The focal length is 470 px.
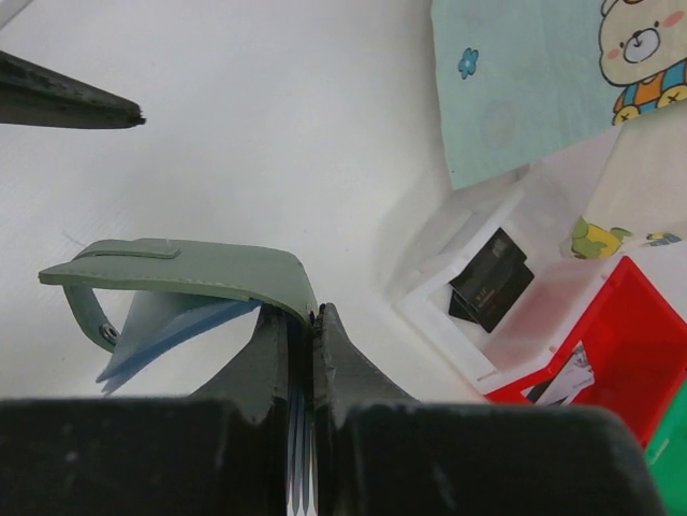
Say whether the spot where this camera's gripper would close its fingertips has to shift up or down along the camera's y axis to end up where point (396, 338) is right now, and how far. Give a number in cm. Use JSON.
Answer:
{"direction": "down", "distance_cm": 5.9}

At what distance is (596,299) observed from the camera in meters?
0.429

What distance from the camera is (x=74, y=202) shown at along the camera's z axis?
14.56 inches

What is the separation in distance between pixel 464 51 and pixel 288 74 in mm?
164

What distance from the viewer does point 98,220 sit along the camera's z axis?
1.227 ft

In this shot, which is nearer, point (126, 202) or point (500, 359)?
point (126, 202)

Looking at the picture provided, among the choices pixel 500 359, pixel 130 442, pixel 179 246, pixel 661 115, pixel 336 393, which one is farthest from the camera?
pixel 500 359

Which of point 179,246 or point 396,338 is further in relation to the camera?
point 396,338

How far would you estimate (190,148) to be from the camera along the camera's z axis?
0.407 meters

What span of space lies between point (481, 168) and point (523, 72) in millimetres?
77

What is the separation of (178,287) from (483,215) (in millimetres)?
357

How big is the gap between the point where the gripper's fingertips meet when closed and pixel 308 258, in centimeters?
28.2

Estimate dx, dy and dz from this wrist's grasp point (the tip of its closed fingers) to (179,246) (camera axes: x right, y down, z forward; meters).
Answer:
(-0.047, -0.021, 0.015)

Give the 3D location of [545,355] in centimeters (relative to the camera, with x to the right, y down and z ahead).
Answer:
(17.1, 8.3, 40.6)

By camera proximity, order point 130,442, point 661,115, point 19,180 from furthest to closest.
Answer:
1. point 19,180
2. point 661,115
3. point 130,442

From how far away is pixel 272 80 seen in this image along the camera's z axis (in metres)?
0.442

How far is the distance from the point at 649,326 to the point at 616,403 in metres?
0.084

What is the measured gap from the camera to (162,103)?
404 millimetres

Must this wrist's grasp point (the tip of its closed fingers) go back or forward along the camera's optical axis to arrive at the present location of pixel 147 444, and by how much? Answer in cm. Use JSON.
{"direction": "back", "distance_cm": 11.8}

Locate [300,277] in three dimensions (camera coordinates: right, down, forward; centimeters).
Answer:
(-1.4, 0.6, 14.8)

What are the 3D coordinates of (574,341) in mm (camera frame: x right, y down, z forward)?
(199, 72, 415)

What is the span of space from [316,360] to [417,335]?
37.0cm

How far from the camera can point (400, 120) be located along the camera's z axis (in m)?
0.483

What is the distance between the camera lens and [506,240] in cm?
49.8

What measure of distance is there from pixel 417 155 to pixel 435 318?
172mm

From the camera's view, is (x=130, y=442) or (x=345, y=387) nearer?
(x=130, y=442)

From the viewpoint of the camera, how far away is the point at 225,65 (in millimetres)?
429
